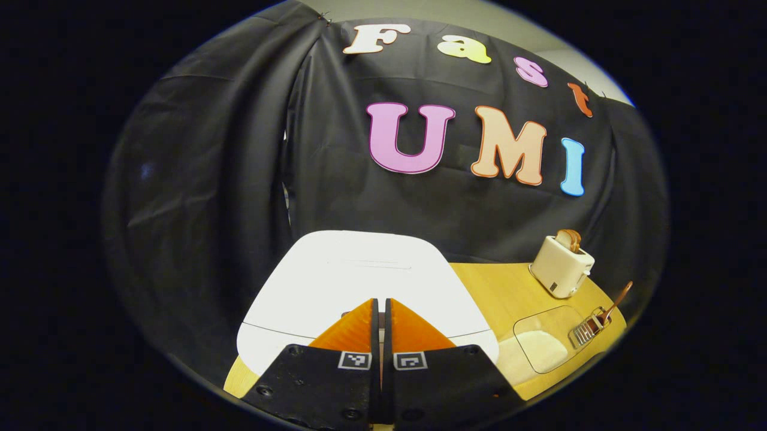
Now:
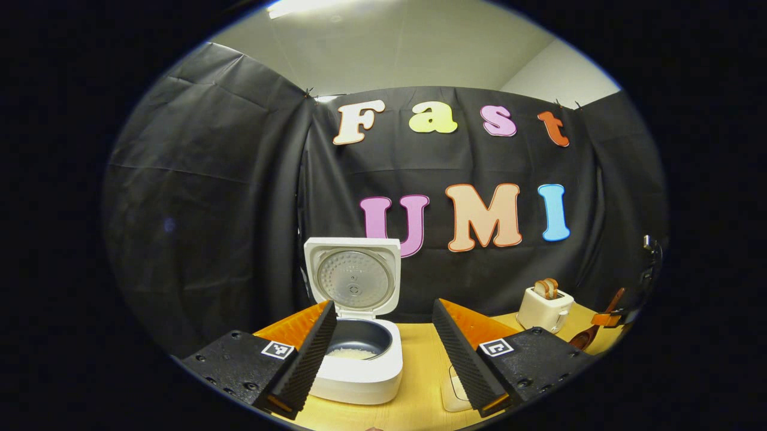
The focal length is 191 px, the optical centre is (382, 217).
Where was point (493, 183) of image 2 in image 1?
[523, 118]
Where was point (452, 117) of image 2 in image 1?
[485, 53]
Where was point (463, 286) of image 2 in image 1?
[476, 221]
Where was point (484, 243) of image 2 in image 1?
[507, 173]
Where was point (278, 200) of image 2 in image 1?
[265, 101]
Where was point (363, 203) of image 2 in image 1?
[371, 108]
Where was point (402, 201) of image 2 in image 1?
[423, 110]
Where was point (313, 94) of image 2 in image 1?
[328, 17]
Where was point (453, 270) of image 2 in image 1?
[469, 198]
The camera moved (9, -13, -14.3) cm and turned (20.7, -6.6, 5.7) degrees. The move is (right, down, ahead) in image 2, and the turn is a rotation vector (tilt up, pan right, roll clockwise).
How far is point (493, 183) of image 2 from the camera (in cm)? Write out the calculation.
Same point in image 1: (523, 118)
Lens distortion: too large to triangulate
Estimated depth: about 68.8 cm
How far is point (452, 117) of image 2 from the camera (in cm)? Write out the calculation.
Same point in image 1: (485, 53)
Lens distortion: too large to triangulate
Estimated depth: about 74.5 cm
